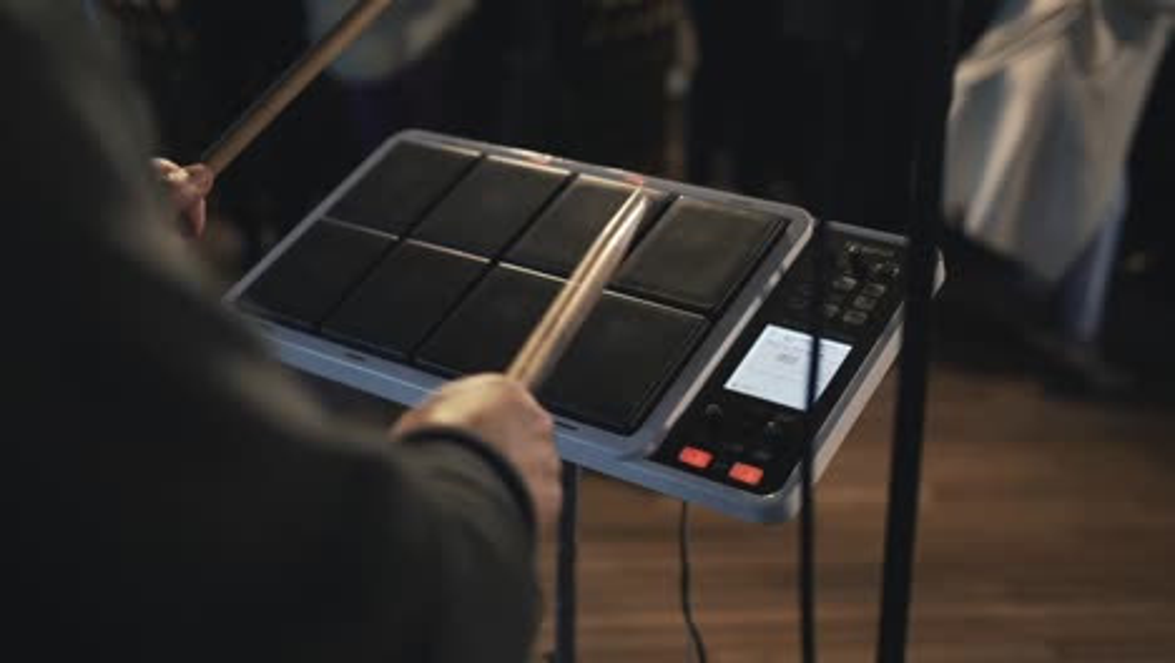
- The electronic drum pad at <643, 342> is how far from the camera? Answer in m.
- 1.598 metres.
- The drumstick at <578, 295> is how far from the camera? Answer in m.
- 1.492 metres.
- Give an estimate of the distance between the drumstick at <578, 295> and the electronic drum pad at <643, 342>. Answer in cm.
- 12.2 centimetres.
